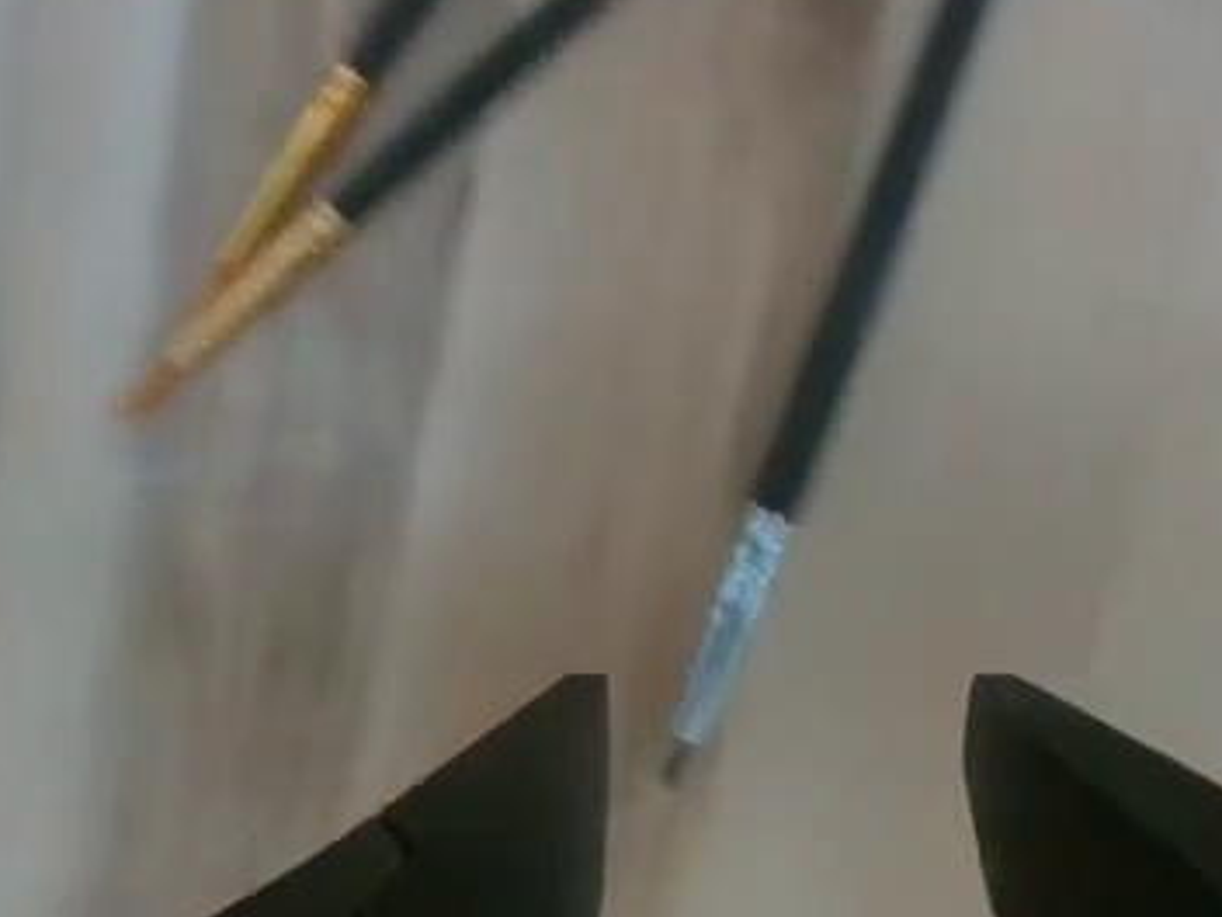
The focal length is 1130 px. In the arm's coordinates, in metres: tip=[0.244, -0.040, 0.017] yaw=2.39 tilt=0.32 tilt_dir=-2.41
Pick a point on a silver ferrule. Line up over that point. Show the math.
Silver ferrule: at (730, 620)
Spot straight below the gripper: (783, 677)
Offset right in the picture ≈ -0.007 m
Offset up in the picture ≈ 0.007 m
Picture right, in the arm's axes = (cos(yaw), sin(yaw)) = (cos(2.39), sin(2.39)) = (-0.731, 0.683)
Picture up, in the arm's axes = (-sin(yaw), cos(yaw)) = (-0.683, -0.731)
Move = offset right × picture right + offset up × picture up = -0.007 × (-0.731, 0.683) + 0.007 × (-0.683, -0.731) = (0.000, -0.010) m
Target = tip + move = (0.244, -0.040) + (0.000, -0.010) = (0.244, -0.050) m
Length of the move = √(0.000² + (-0.010)²) = 0.010 m
Lined up already (within 0.02 m)? 0.010 < 0.02, so yes
